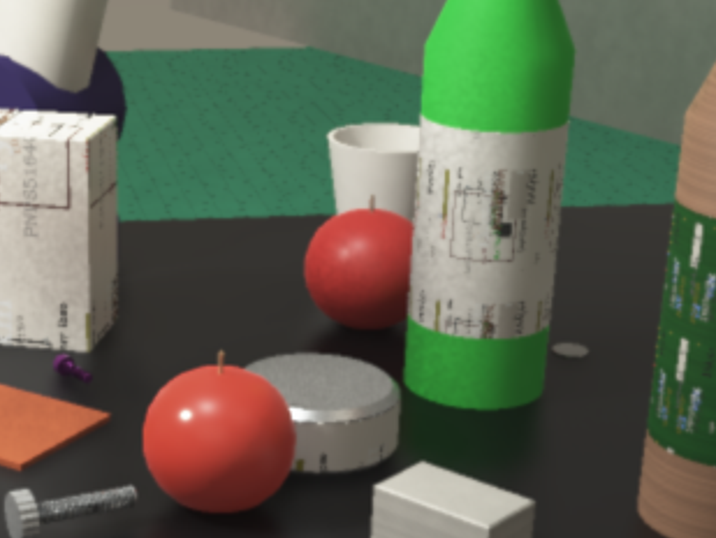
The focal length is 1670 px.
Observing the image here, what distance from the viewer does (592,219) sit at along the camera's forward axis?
1.270m

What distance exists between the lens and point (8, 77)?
102.2 centimetres

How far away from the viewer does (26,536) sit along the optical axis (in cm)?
71.9

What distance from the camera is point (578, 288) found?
111.2 centimetres

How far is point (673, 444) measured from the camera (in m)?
0.763

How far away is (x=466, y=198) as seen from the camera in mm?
875

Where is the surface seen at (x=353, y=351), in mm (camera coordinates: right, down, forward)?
(-3, 48, 982)

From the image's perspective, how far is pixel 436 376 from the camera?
35.82 inches

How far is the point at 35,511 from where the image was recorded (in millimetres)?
720

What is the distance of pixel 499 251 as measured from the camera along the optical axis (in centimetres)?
88.1
